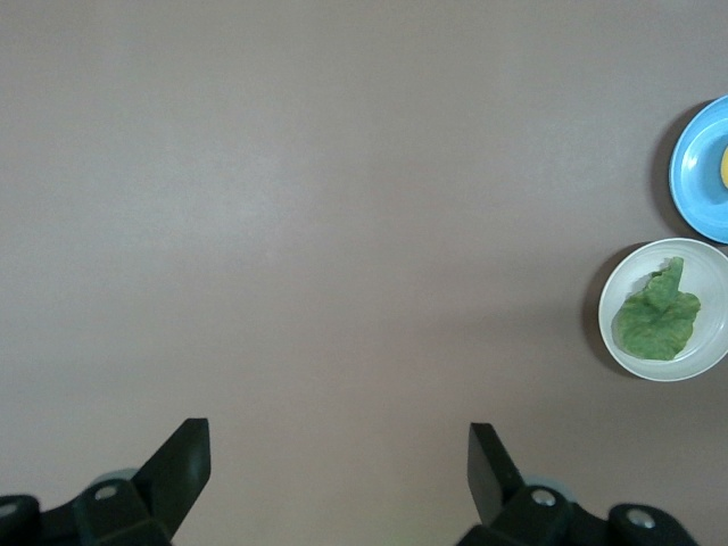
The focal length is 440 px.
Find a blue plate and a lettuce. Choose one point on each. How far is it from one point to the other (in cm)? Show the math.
Blue plate: pixel (694, 171), depth ≈ 58.4 cm
Lettuce: pixel (658, 321), depth ≈ 60.4 cm
Offset in the image plane ≈ 20.6 cm
Depth offset = 60.4 - 58.4 = 2.0 cm
Total distance = sqrt(offset in the image plane^2 + depth offset^2) = sqrt(20.6^2 + 2.0^2) = 20.7 cm
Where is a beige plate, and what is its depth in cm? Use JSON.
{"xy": [610, 341], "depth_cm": 60.1}
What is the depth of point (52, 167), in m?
0.601
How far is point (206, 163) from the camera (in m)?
0.599
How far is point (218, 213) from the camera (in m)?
0.607
